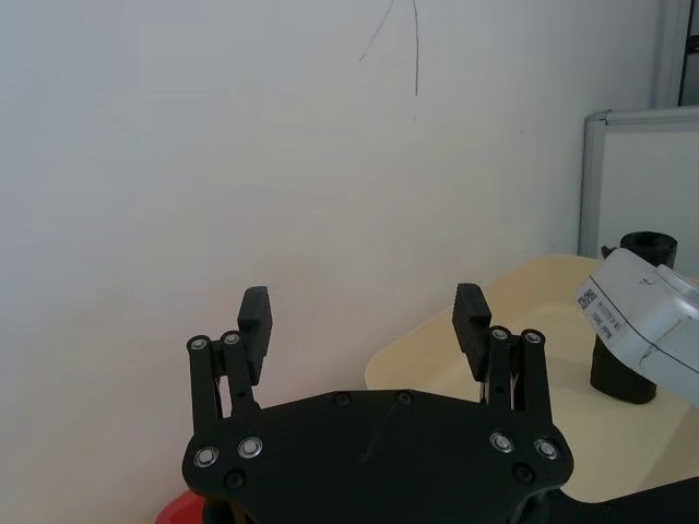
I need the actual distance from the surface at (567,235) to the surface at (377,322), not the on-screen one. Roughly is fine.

40 centimetres

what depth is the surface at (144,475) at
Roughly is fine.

34 centimetres

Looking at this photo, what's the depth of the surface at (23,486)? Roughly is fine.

29 centimetres

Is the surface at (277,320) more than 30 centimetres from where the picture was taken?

yes

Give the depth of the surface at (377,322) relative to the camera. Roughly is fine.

50 centimetres

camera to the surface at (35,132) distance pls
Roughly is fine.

25 centimetres

